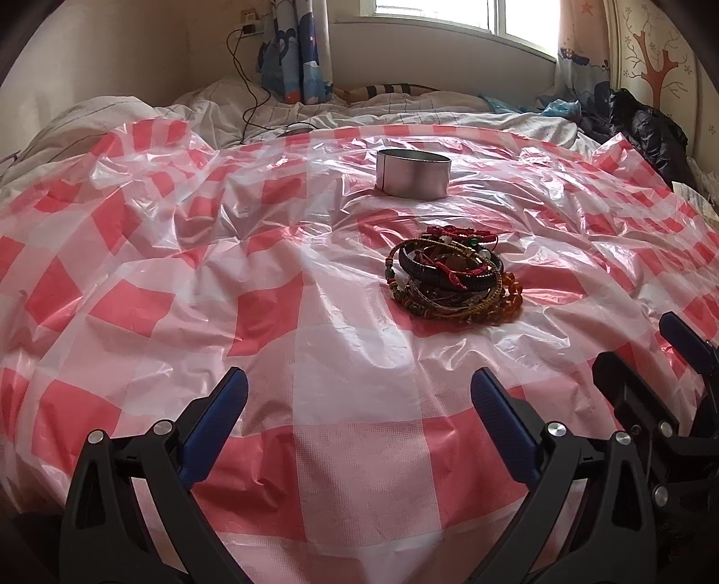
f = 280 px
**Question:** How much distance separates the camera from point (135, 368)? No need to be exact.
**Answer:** Maybe 12 centimeters.

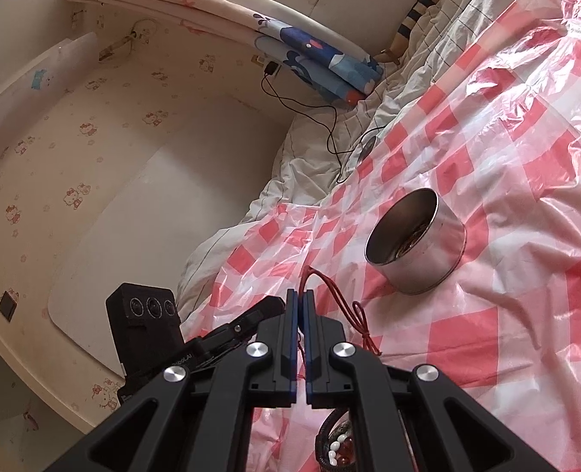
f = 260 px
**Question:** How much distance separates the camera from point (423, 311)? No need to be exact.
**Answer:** Maybe 20 centimeters.

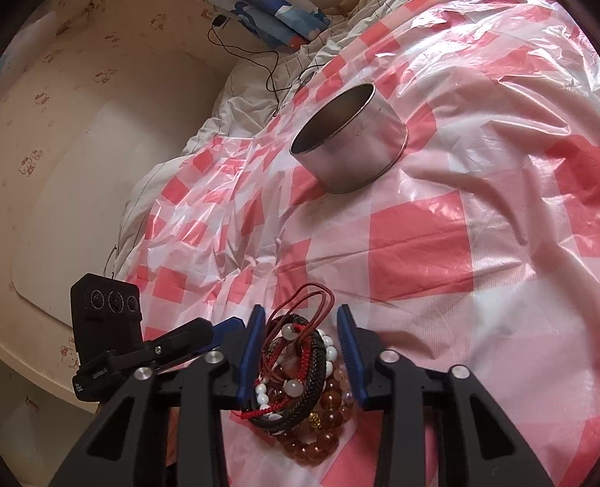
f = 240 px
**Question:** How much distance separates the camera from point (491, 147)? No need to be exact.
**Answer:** Maybe 9 centimeters.

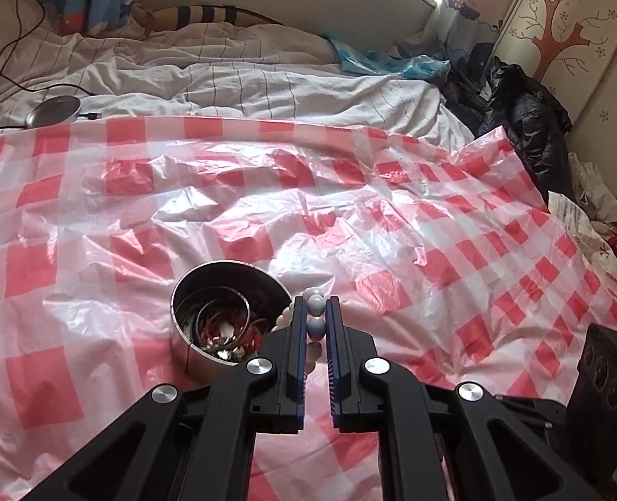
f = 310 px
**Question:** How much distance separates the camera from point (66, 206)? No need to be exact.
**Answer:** Maybe 24 centimeters.

